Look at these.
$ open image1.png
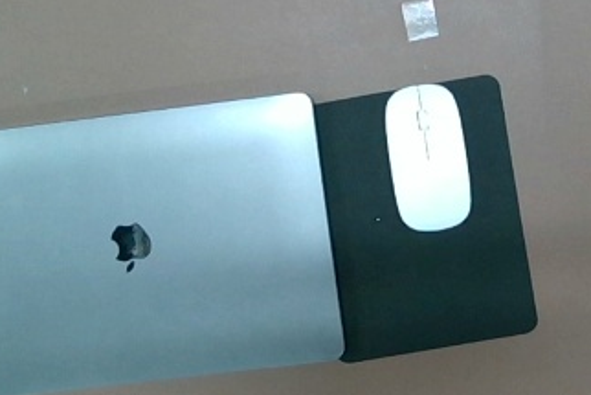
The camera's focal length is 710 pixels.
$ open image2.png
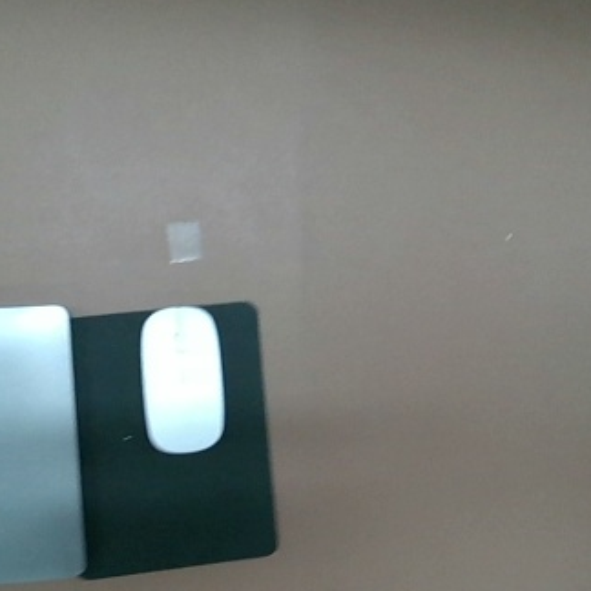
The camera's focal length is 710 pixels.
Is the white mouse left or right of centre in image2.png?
left

